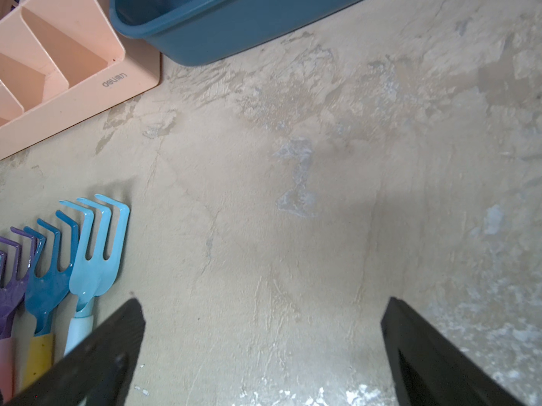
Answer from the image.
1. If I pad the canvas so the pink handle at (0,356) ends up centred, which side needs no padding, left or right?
right
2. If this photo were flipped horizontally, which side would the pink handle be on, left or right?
right
